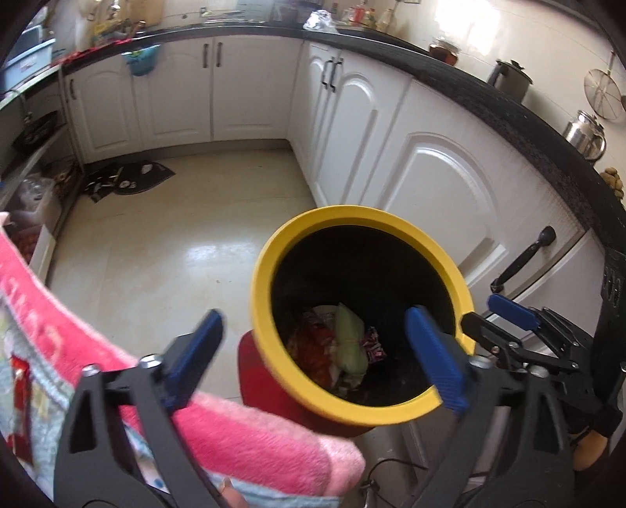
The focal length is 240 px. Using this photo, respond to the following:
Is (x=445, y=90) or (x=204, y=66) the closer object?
(x=445, y=90)

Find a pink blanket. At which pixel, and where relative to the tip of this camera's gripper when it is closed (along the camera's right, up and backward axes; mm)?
(196,422), offset (-72, -74, 22)

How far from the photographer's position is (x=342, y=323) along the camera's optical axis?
1.340 feet

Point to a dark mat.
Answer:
[125,179]

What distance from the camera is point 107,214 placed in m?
0.827

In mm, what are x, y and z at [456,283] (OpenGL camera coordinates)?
(192, -47, -280)

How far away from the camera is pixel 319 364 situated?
1.158 feet

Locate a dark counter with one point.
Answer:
[528, 117]

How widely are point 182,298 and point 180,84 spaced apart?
0.966 metres

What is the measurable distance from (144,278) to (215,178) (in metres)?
0.619

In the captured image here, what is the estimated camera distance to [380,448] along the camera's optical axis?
488 millimetres

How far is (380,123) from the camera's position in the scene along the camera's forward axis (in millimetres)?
477

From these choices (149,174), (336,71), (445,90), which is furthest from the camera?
(149,174)

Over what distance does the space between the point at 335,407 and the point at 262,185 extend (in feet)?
3.555

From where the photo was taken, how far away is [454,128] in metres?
0.294

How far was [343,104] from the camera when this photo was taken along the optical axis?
2.062 feet

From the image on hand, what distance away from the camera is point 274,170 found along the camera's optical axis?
1.217 metres

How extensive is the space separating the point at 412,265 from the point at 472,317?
0.195 m

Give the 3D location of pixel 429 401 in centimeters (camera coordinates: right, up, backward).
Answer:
(11.2, -14.6, -17.8)

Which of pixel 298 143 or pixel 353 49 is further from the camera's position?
pixel 298 143
